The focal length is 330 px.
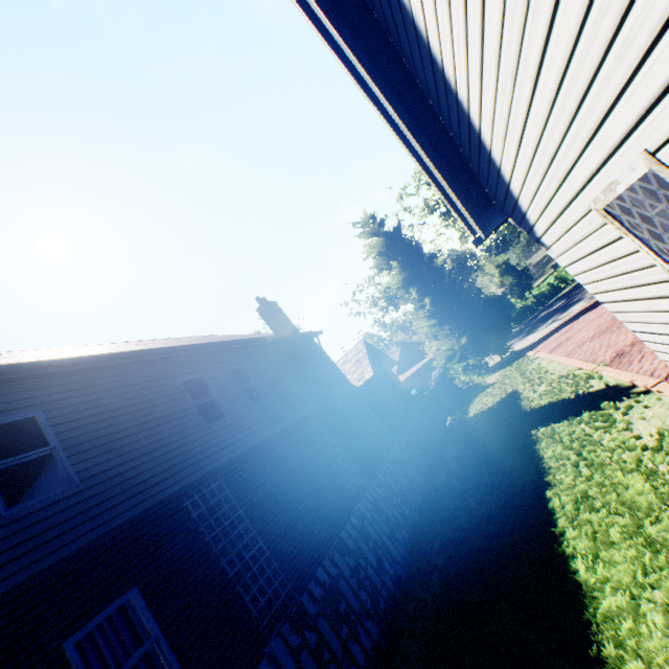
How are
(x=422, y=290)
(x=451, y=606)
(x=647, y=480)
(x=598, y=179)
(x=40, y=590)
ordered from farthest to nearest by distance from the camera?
1. (x=422, y=290)
2. (x=40, y=590)
3. (x=451, y=606)
4. (x=647, y=480)
5. (x=598, y=179)

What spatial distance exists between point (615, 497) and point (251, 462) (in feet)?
24.8

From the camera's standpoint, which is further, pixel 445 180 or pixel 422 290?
pixel 422 290

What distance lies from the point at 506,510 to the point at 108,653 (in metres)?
6.14

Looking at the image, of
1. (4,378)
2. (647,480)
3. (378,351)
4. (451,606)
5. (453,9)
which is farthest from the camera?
(378,351)

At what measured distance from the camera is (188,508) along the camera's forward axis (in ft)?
22.3

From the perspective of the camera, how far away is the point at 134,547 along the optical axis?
570 cm

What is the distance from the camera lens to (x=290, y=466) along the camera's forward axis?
9.70 metres

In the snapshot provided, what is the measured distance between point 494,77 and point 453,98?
939 mm

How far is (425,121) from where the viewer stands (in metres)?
4.02

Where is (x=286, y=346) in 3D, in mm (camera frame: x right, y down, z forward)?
(-2051, 518, 14422)

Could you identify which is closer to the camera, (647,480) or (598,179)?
(598,179)

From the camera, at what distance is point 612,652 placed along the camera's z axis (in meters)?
2.23

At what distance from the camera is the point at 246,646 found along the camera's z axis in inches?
231

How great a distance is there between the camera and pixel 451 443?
31.7 feet

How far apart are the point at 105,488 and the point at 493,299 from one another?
2164cm

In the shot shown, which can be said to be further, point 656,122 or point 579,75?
point 579,75

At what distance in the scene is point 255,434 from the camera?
9609mm

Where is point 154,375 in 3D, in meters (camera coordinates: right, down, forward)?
(-4.56, 1.04, 8.46)

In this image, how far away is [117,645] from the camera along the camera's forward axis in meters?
5.04

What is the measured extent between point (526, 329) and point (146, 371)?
103 ft

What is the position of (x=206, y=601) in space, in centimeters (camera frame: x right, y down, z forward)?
(-226, 471, 590)

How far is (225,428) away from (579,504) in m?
7.73
